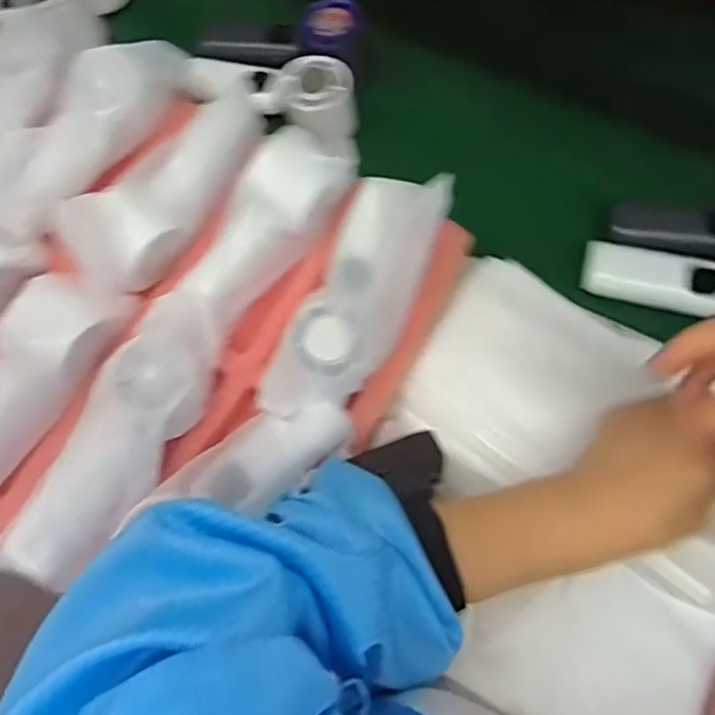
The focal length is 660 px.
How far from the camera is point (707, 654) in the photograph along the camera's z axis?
0.425 m

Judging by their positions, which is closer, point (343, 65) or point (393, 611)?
point (393, 611)

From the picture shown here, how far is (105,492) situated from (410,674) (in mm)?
200

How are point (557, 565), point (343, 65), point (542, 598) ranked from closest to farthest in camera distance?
point (557, 565) < point (542, 598) < point (343, 65)

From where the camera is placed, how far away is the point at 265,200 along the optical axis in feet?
1.462

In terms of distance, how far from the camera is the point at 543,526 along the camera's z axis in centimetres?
39.7

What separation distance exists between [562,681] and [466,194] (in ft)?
1.138

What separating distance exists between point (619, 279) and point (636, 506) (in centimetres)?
17.6

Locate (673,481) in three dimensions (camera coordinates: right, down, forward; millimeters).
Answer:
(174, 64, 383)

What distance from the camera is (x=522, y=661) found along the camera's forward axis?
1.432 ft

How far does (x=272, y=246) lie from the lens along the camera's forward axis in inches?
17.85

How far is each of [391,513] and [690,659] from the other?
21.3 centimetres

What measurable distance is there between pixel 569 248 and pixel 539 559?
9.23 inches

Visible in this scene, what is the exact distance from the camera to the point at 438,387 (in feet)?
1.528

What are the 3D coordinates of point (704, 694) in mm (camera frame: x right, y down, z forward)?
(199, 188, 422)

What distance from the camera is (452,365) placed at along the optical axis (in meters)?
0.463

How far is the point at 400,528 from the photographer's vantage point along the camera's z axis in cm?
35.6

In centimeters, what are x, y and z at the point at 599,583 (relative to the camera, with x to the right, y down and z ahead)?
(15.0, 13.5, 44.3)

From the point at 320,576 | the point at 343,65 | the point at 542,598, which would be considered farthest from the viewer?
the point at 343,65

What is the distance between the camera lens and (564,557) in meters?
0.398

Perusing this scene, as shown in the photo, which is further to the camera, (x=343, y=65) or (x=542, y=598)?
(x=343, y=65)

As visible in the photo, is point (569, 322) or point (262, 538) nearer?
point (262, 538)
